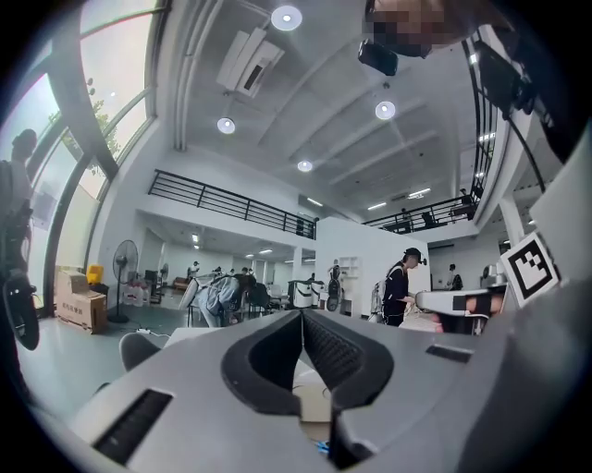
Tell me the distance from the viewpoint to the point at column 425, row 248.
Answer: 2557 mm
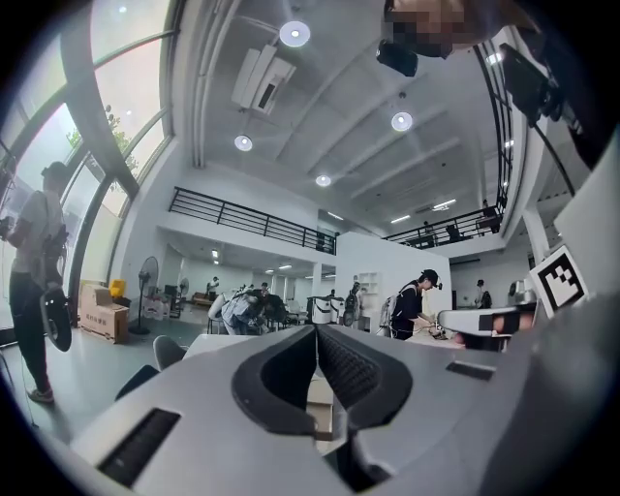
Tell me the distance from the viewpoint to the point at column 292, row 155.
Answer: 4631 mm
